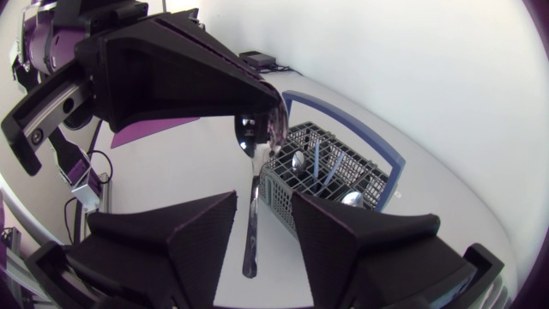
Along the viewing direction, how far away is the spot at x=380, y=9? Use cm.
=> About 45.8 cm.
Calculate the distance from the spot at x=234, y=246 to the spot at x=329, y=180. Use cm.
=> About 19.9 cm.
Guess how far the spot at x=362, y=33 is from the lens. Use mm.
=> About 570 mm.
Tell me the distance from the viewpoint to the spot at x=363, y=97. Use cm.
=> About 69.0 cm.
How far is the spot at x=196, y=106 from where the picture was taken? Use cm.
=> About 9.0 cm.
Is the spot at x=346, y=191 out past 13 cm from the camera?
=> Yes.
